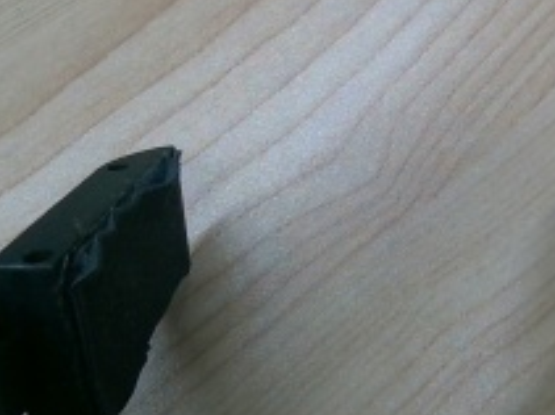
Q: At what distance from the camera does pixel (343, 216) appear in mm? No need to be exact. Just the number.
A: 106
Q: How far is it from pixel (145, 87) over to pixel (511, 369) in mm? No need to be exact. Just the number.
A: 90
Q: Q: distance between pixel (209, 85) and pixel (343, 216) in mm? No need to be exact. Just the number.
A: 41
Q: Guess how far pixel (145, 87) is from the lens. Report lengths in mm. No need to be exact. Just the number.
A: 123
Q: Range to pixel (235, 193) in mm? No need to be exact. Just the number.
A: 111
